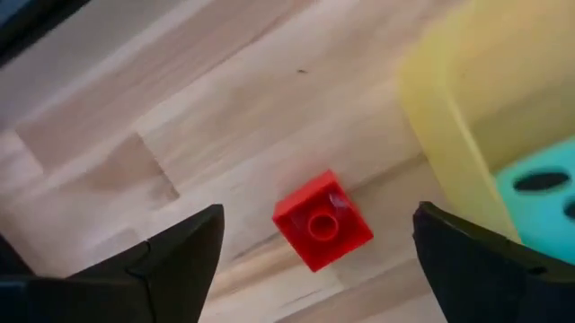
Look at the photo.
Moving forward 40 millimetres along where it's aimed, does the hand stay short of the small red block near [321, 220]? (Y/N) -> N.
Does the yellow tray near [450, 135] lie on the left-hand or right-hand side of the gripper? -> The side of the gripper that the yellow tray near [450, 135] is on is the right.
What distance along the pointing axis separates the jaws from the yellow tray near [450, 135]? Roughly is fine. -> To be level with the yellow tray near [450, 135], the gripper must still advance 0.03 metres.
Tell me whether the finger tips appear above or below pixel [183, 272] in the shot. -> In the shot, the finger tips are above pixel [183, 272].
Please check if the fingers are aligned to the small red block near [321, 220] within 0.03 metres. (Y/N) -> Y.
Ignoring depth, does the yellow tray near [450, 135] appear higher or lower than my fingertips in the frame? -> In the frame, the yellow tray near [450, 135] appears higher than the fingertips.
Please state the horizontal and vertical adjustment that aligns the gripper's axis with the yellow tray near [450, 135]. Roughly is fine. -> In the tool frame, pointing the fingers straight at the yellow tray near [450, 135] calls for a shift of 0.06 metres right and 0.02 metres up.
